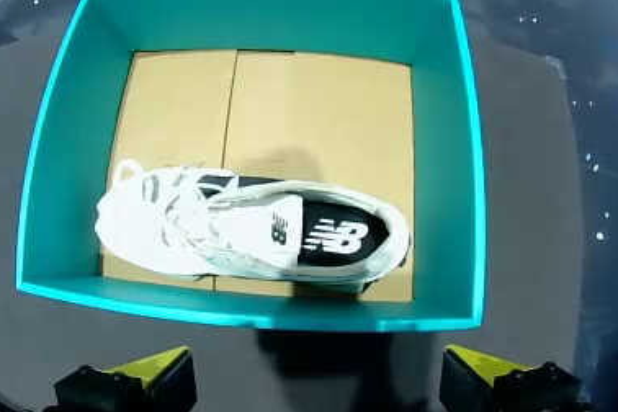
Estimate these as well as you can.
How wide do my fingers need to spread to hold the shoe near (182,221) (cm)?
Roughly 8.1 cm.
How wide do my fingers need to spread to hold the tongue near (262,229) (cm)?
Roughly 4.3 cm.
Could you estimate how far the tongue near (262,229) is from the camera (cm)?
That's 26.2 cm.
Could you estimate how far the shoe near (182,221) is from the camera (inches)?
Somewhere near 10.7 in.
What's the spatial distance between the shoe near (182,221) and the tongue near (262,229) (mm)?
Roughly 71 mm in a straight line.
